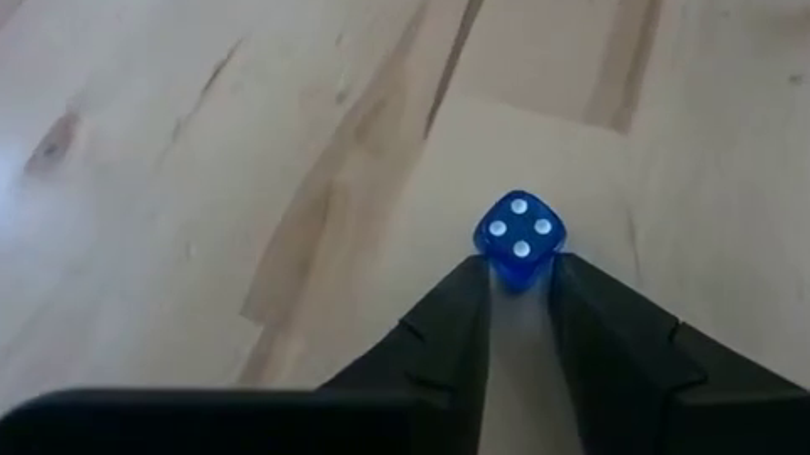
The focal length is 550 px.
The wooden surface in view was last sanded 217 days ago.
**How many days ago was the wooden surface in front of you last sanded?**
217 days ago.

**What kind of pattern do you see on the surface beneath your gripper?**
It has a wood grain pattern, with darker brown streaks and knots on pale wood.

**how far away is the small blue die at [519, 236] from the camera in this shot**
The camera is 10.1 cm from the small blue die at [519, 236].

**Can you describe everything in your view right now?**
I see a small blue die with white pips between the tips of my two black gripper fingers. Beneath it is a pale wooden surface with brown streaks, and nothing else is lying on it.

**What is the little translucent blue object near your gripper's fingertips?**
It is a die.

